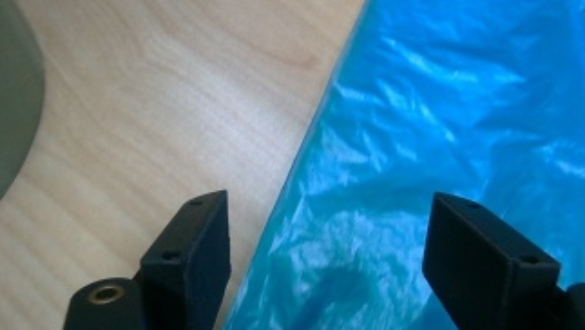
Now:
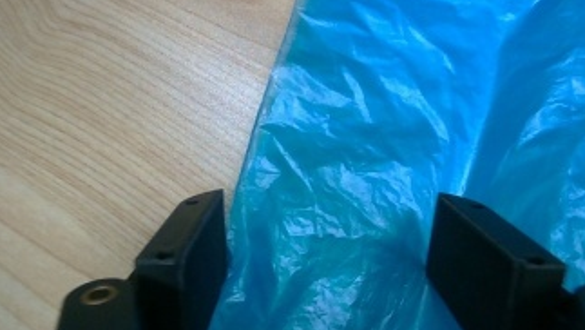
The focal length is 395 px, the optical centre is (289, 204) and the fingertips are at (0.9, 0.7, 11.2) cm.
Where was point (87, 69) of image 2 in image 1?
[167, 106]
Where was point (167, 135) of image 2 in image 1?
[229, 169]
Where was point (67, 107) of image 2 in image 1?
[148, 136]
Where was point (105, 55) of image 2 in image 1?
[183, 96]
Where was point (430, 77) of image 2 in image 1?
[434, 145]
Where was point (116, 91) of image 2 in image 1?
[189, 127]
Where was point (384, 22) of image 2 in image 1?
[400, 97]
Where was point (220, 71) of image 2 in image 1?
[277, 122]
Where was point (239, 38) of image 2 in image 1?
[295, 97]
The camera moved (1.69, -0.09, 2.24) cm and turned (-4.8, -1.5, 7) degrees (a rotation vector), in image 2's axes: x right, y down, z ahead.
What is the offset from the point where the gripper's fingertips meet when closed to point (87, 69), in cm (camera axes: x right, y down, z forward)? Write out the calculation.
Match in image 1: (167, 106)
Lens distortion: small
Without the rotation = (167, 106) rotated by (4.8, 1.5, -7) degrees = (162, 86)
Shift in x = 162 - 87 = 75 px
Pixels from centre = 162 - 289 = -127 px
Depth = (focal length × move right - pixels from centre × move ahead) / shift = (395 × 1.69 - (-127) × 2.24) / 75 = (667.55 - (-284.48)) / 75 = 952.03 / 75 = 12.7 cm
Right of the camera = (x - centre x) × depth / focal length = (87 - 289) × 12.7 / 395 = -6.5 cm
Down from the camera = (y - centre y) × depth / focal length = (69 - 204) × 12.7 / 395 = -4.3 cm
From the fingertips = (right, down, depth) - fingertips = (-6.5, -4.3, 12.7) - (0.9, 0.7, 11.2) = (-7.4, -5.0, 1.5) cm
Between the fingers? no
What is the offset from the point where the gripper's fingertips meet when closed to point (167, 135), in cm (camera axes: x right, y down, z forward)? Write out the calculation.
Match in image 1: (229, 169)
Lens distortion: small
Without the rotation = (229, 169) rotated by (4.8, 1.5, -7) degrees = (233, 143)
Shift in x = 233 - 167 = 66 px
Pixels from centre = 233 - 289 = -56 px
Depth = (focal length × move right - pixels from centre × move ahead) / shift = (395 × 1.69 - (-56) × 2.24) / 66 = (667.55 - (-125.44)) / 66 = 792.99 / 66 = 12.0 cm
Right of the camera = (x - centre x) × depth / focal length = (167 - 289) × 12.0 / 395 = -3.7 cm
Down from the camera = (y - centre y) × depth / focal length = (135 - 204) × 12.0 / 395 = -2.1 cm
From the fingertips = (right, down, depth) - fingertips = (-3.7, -2.1, 12.0) - (0.9, 0.7, 11.2) = (-4.6, -2.8, 0.8) cm
Between the fingers? no
